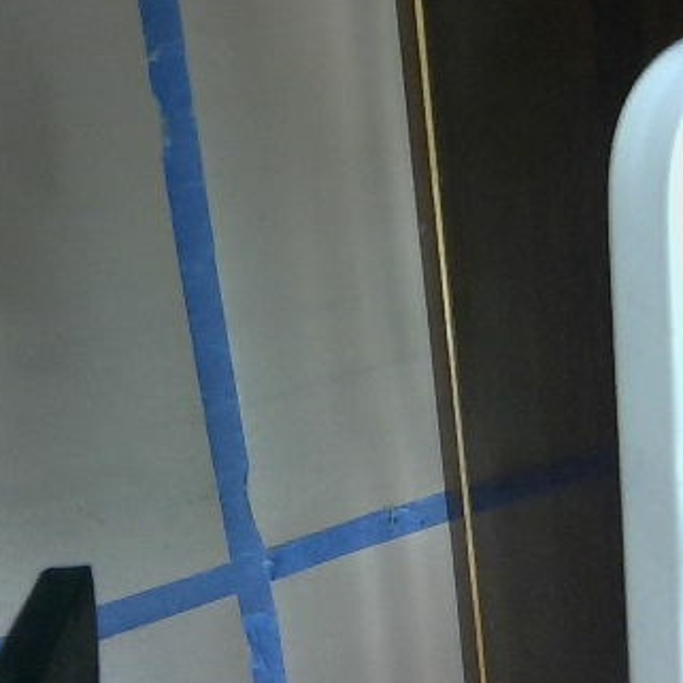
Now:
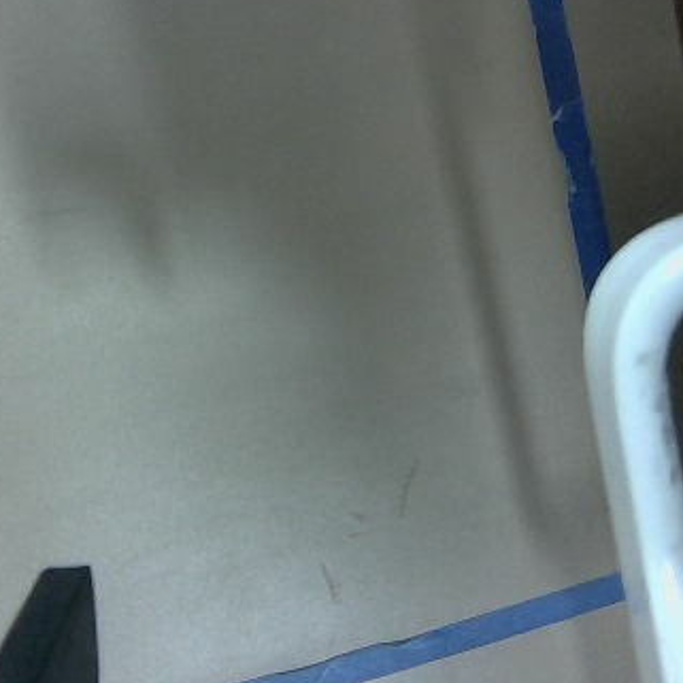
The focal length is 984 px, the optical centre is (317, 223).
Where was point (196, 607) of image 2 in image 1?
out of view
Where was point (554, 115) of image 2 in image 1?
[150, 55]
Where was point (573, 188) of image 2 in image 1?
[169, 140]
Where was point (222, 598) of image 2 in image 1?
out of view
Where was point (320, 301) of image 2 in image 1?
out of view
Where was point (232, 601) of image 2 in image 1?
out of view
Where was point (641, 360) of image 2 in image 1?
moved
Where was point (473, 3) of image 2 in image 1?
out of view
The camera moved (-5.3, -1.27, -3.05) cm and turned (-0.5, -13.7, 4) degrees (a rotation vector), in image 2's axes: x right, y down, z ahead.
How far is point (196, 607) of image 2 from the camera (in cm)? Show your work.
In image 1: out of view, so can't triangulate
Estimated depth ≈ 29.7 cm
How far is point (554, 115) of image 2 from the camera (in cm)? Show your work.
In image 1: (150, 55)
Lens distortion: small
With the camera's turn undone = (150, 55) rotated by (0.5, 13.7, -4) degrees = (375, 52)
Parallax in x = 375 - 554 = -179 px
Pixels from centre = 375 - 317 = 58 px
Depth = (focal length * move right - pixels from centre * move ahead) / parallax = (984 * (-5.3) - 58 * (-3.05)) / (-179) = (-5215.2 - (-176.9)) / (-179) = -5038.3 / (-179) = 28.1 cm
